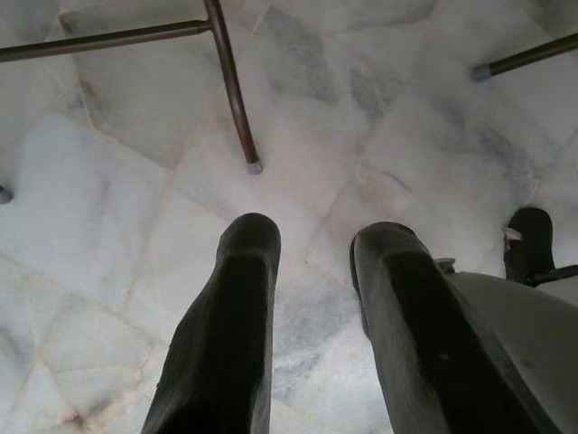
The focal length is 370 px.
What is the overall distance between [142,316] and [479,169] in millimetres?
637

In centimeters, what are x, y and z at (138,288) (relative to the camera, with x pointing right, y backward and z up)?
(-27.0, -66.0, -13.0)

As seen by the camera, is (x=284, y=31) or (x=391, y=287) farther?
(x=284, y=31)

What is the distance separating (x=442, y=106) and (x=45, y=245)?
29.13 inches

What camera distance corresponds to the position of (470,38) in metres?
0.616

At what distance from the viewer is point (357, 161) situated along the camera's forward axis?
62.9 centimetres

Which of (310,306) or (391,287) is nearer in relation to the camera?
(391,287)

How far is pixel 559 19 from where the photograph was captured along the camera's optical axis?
60.4 centimetres

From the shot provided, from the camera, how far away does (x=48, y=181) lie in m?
0.667

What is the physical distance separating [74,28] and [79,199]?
0.967ft

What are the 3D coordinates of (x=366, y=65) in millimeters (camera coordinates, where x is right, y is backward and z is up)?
(129, -628, 255)

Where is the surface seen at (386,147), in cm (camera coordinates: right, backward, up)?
(16.2, -62.6, 11.5)

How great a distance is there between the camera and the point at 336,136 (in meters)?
0.631

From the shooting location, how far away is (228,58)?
0.522m

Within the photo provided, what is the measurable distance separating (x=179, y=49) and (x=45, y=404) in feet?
2.253

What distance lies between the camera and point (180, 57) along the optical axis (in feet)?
2.109

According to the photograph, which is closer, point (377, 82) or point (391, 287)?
point (391, 287)

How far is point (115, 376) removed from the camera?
669 millimetres

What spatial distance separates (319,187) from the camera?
0.634m

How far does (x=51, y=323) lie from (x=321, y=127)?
602 millimetres

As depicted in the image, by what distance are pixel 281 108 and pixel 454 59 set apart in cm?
30.2
